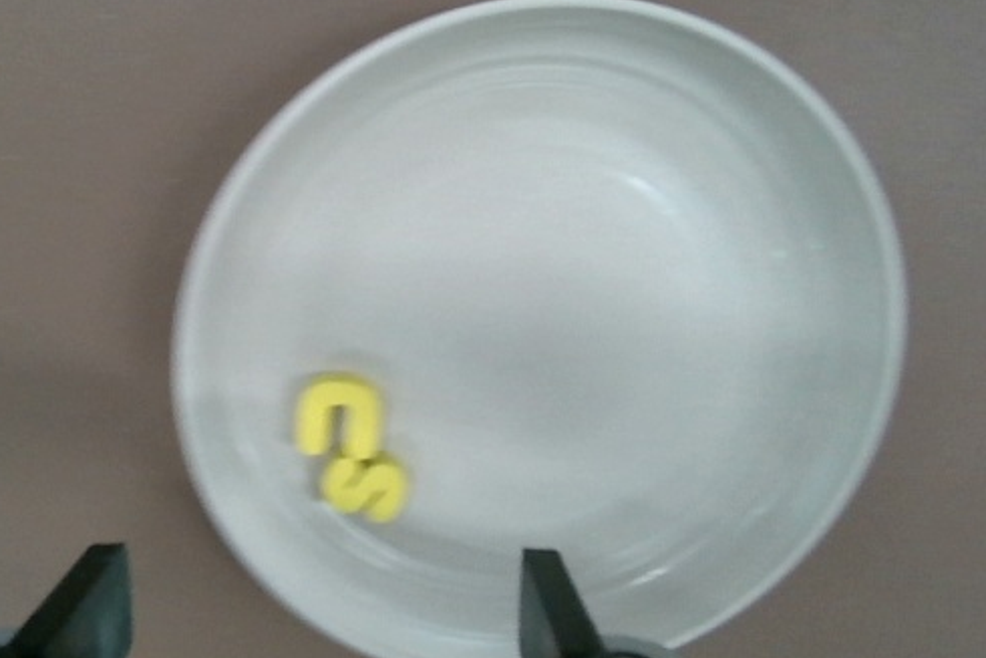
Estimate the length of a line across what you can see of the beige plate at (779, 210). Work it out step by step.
Actual span ≈ 19.9 cm
Edges: (175, 417), (899, 253)
Span in pixels = √((899 - 175)² + (417 - 253)²) = 742 px
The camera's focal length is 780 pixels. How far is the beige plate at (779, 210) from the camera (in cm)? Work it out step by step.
Depth = focal length × actual span / span in pixels = 780 × 19.9 / 742 = 20.9 cm
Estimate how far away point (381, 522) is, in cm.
24.2
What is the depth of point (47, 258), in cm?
21.9
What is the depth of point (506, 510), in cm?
24.5
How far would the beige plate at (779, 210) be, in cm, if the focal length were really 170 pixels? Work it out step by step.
Depth = focal length × actual span / span in pixels = 170 × 19.9 / 742 = 4.6 cm
